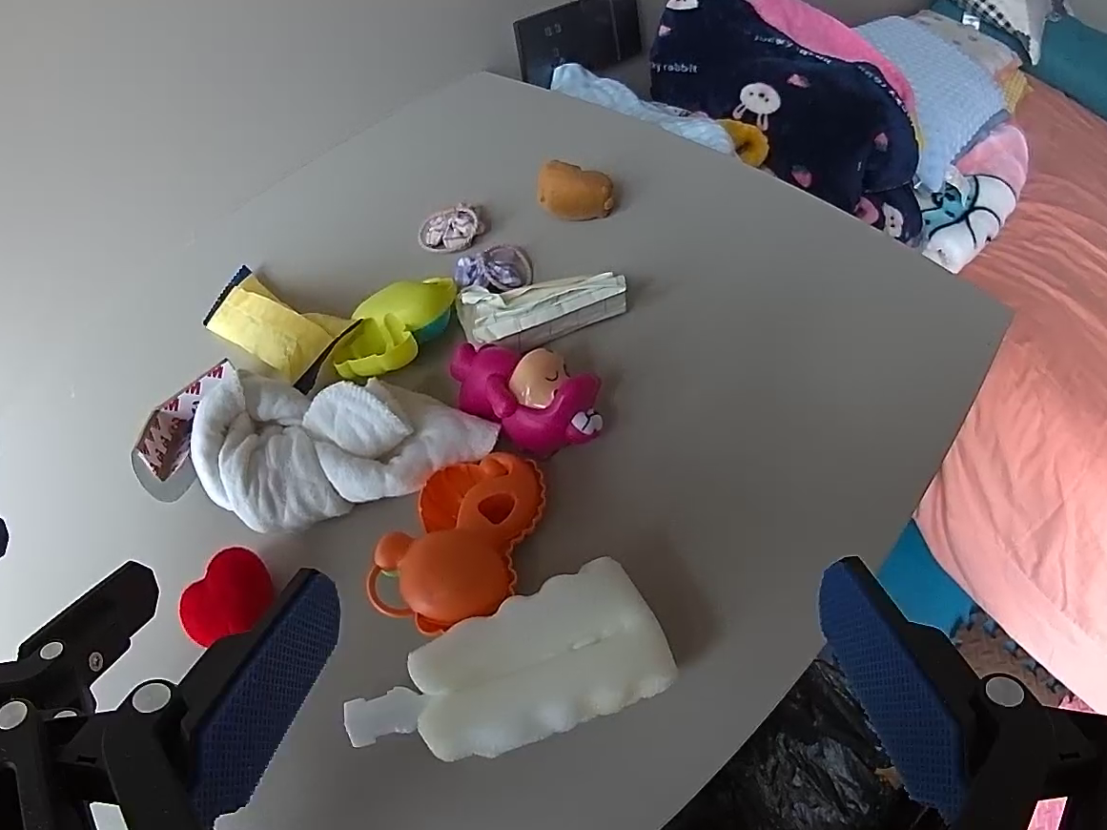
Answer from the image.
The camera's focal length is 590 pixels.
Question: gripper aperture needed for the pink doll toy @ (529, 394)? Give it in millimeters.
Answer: 37 mm

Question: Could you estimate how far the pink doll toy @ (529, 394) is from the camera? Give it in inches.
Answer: 8.9 in

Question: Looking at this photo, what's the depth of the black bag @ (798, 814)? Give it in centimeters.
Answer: 64.7 cm

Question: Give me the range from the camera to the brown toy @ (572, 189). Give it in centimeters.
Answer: 31.8 cm

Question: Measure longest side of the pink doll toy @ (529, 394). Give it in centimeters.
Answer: 7.0 cm

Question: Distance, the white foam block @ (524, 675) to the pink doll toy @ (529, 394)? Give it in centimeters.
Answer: 10.5 cm

